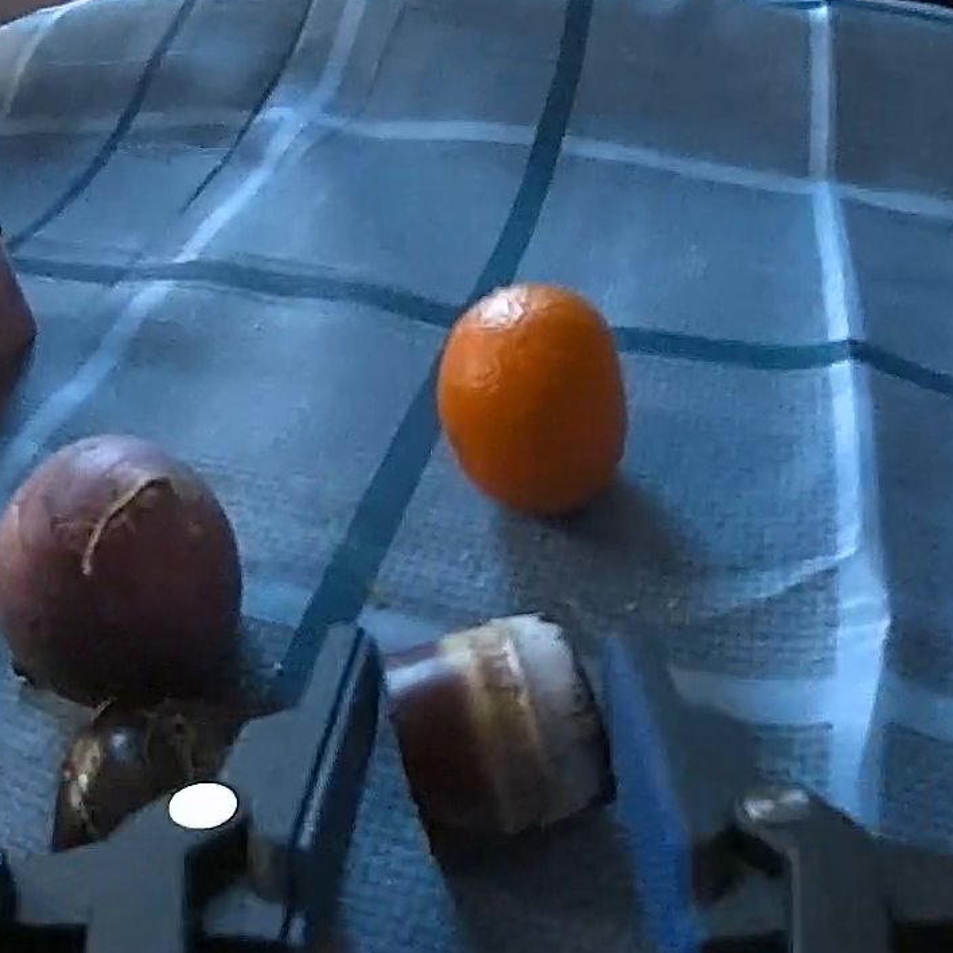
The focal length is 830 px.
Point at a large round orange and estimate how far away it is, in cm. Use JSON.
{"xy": [533, 401], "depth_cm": 15.6}
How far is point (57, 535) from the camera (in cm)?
12.1
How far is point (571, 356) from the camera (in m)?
0.156
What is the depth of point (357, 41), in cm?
33.6
